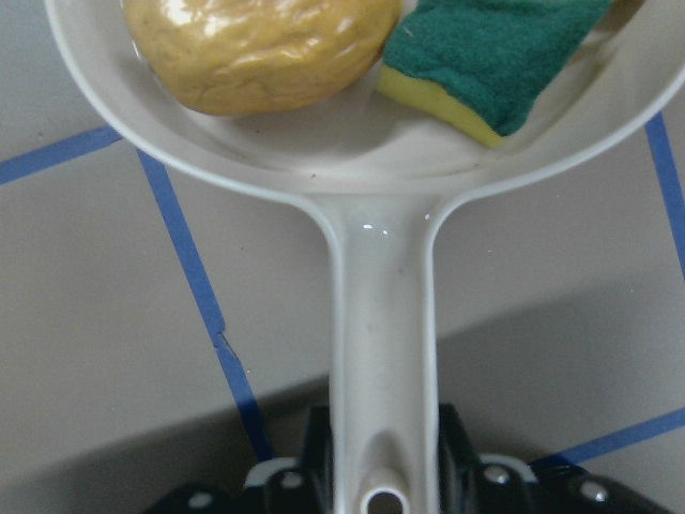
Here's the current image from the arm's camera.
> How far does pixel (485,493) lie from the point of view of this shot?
4.2 inches
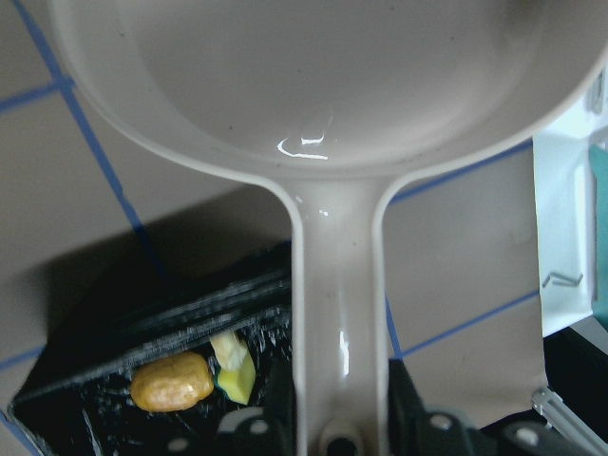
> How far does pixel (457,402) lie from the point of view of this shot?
27.7 inches
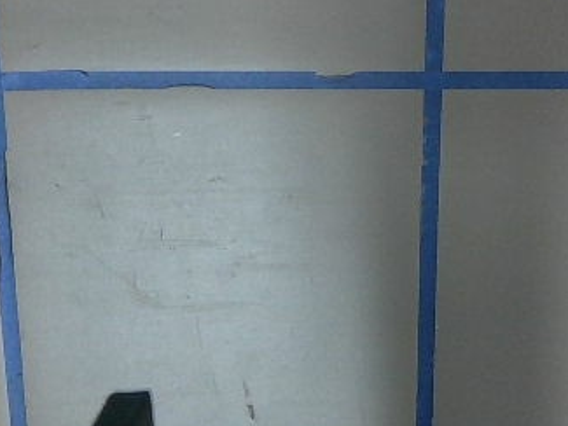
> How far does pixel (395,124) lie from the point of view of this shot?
17.5 inches
